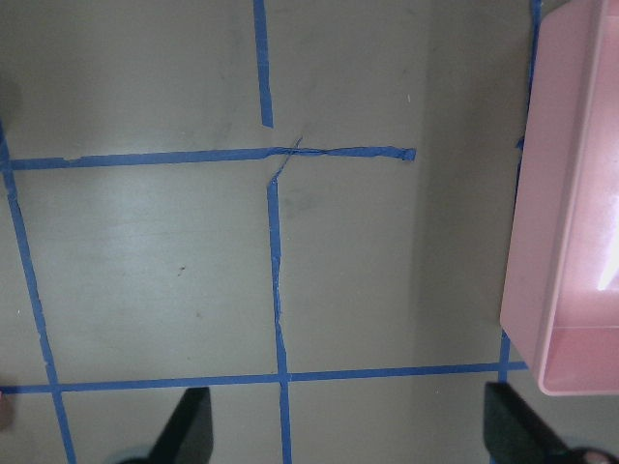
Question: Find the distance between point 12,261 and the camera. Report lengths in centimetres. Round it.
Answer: around 44 cm

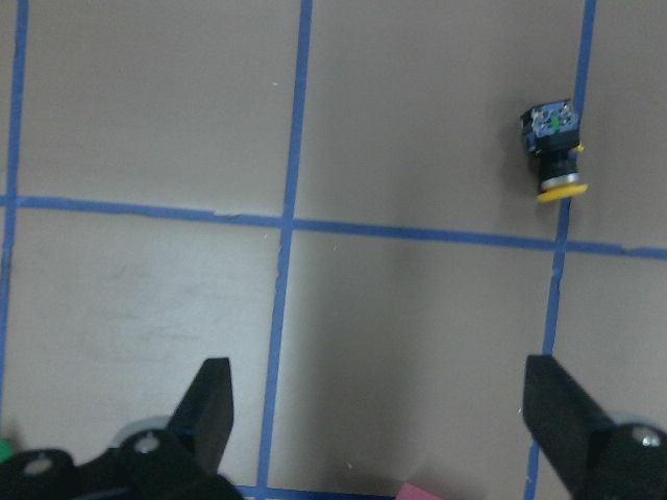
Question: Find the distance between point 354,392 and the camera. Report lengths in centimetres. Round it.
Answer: around 43 cm

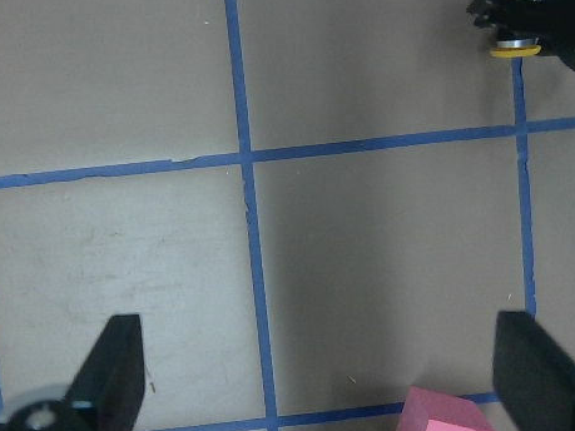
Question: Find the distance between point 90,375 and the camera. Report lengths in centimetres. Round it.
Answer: around 12 cm

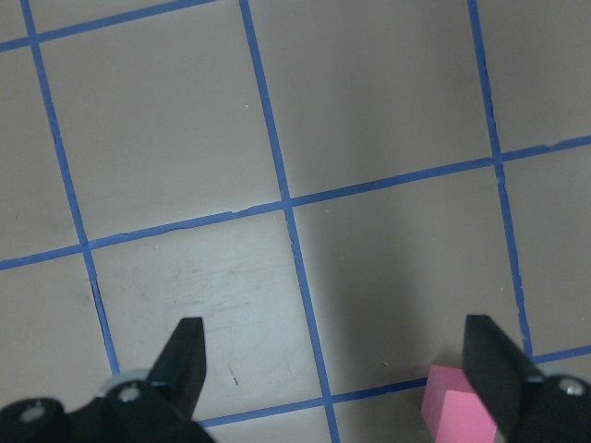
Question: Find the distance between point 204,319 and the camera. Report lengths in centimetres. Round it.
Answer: around 50 cm

